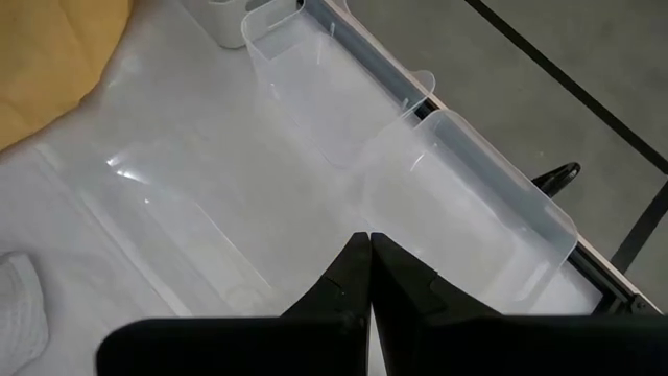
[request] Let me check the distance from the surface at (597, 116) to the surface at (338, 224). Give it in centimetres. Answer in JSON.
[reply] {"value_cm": 167.6}
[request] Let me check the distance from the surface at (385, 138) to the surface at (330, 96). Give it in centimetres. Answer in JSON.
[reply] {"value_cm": 9.1}
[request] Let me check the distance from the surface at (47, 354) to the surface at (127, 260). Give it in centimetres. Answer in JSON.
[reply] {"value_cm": 10.4}
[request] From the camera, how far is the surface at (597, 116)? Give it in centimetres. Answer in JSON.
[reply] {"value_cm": 153.1}
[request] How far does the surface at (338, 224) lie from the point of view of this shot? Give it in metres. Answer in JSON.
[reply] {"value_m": 0.395}
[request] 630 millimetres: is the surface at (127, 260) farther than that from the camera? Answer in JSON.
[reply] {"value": false}
